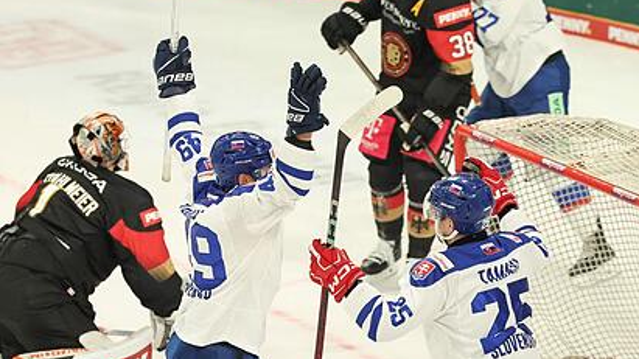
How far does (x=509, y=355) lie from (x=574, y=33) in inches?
639

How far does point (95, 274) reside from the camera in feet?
61.2

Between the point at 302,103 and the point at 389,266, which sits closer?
the point at 302,103

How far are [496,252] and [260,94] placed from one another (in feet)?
43.9

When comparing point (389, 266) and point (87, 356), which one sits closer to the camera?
point (87, 356)

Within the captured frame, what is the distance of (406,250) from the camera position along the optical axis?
22766 mm

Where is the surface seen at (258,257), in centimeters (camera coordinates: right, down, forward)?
(-20, 26, 1469)

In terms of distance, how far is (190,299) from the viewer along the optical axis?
1482cm

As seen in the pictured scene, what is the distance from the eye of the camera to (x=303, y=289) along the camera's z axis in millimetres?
21465

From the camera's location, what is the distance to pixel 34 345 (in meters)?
18.4

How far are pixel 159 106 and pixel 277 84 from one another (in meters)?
1.36

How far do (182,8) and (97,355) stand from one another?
12.6 m

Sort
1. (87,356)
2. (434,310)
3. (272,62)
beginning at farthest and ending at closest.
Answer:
(272,62), (87,356), (434,310)

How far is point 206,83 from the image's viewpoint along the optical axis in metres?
27.8

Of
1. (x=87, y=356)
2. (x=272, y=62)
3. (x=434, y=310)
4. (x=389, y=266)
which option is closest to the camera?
(x=434, y=310)

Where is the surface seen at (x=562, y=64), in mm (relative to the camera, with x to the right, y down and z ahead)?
(1215, -576, 21856)

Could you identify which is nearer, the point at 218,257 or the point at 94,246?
the point at 218,257

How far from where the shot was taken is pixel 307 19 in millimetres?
30495

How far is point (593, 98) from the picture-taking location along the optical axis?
1091 inches

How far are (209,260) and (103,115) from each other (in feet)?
11.9

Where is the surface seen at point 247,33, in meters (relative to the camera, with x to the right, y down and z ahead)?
(-0.49, -1.00, 29.87)

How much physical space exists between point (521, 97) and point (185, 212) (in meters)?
6.99

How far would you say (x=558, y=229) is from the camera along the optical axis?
2018cm
